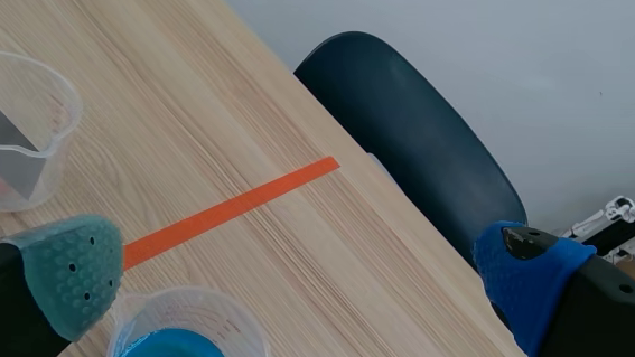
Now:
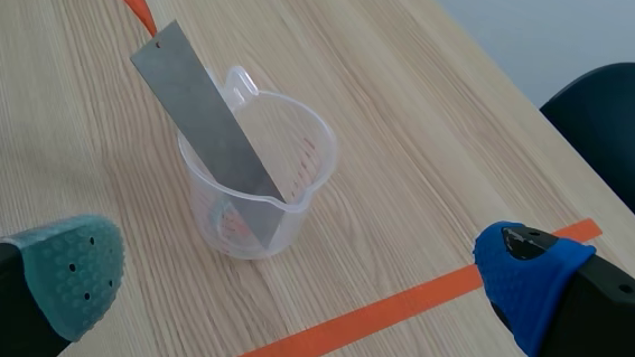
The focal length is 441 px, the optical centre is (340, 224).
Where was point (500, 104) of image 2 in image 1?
[255, 66]
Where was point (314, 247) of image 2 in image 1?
[81, 196]
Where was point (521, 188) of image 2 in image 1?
[274, 135]
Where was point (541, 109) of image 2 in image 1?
[294, 72]
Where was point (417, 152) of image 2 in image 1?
[178, 109]
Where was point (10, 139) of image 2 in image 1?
out of view
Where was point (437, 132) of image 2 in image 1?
[197, 91]
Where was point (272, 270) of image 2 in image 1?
[39, 219]
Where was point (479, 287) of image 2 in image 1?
[239, 215]
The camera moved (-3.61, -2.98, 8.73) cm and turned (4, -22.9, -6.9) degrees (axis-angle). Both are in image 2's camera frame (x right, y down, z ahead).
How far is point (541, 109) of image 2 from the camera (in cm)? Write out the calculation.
In image 1: (294, 72)
Lens distortion: small
With the camera's turn undone = (294, 72) rotated by (-4, 22.9, 6.9) degrees = (491, 106)
Shift in x = 491 - 541 = -50 px
Pixels from centre = 491 - 340 = 151 px
Depth = (focal length * move right - pixels from centre * move ahead) / shift = (441 * (-3.61) - 151 * 8.73) / (-50) = (-1592.01 - 1318.23) / (-50) = -2910.24 / (-50) = 58.2 cm
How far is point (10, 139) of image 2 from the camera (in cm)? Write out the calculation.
In image 1: out of view, so can't triangulate
Estimated depth ~ 31.7 cm
